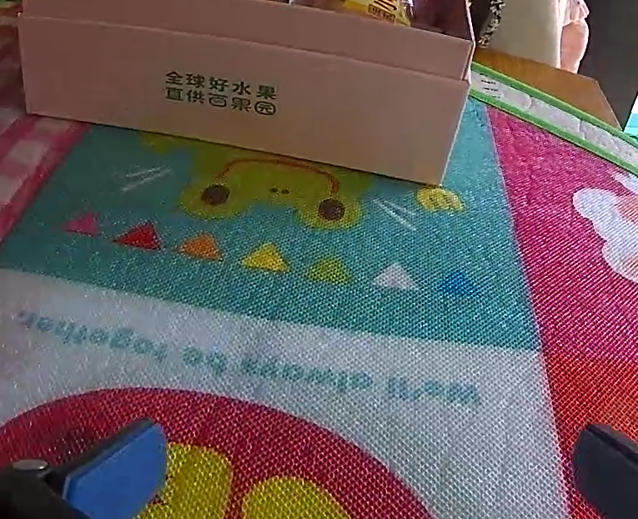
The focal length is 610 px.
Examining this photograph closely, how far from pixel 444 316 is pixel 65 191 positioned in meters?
0.152

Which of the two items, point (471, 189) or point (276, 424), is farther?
point (471, 189)

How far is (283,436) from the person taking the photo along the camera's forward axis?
6.41 inches

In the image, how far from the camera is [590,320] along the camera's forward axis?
21.2 cm

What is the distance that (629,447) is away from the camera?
0.107 metres

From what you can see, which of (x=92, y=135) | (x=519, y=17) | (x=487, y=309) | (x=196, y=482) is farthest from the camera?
(x=519, y=17)

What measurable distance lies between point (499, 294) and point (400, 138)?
78mm

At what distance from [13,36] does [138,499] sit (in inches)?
13.39

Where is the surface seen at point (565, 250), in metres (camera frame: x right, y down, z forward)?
(0.101, -0.004, 0.241)

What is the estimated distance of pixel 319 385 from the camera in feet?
0.581

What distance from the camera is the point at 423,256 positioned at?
22.8 cm

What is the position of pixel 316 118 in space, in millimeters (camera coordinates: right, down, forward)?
(-1, -58, 252)

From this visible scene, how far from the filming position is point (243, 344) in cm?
18.6

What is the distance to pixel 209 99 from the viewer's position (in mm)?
253

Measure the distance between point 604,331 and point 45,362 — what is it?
0.189 metres

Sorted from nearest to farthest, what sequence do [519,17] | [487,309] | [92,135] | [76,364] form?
[76,364] < [487,309] < [92,135] < [519,17]

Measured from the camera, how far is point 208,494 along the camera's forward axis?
14.7 centimetres

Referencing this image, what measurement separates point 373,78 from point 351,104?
14 mm

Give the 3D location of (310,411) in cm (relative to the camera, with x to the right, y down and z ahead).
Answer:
(-0.3, 4.2, 17.0)

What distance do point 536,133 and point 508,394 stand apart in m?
0.191

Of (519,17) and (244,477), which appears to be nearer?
(244,477)

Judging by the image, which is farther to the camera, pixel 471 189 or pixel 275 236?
pixel 471 189

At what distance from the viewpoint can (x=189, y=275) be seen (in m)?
0.205
